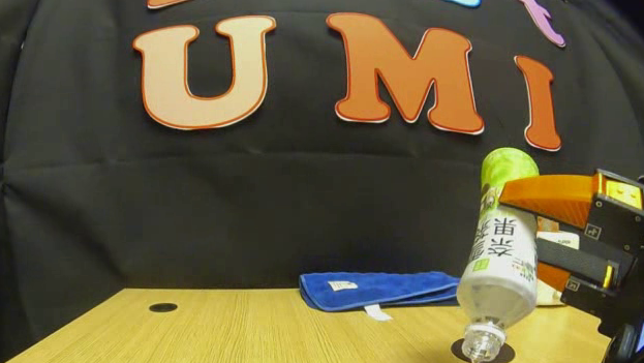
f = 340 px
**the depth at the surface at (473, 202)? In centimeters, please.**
74.3 cm

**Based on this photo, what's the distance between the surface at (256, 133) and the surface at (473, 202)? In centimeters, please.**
52.5 cm

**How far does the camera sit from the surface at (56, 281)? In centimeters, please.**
50.8 cm

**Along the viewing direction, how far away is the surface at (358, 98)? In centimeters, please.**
71.3 cm

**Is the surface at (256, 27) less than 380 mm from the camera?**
no

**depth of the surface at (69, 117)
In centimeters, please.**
56.3 cm

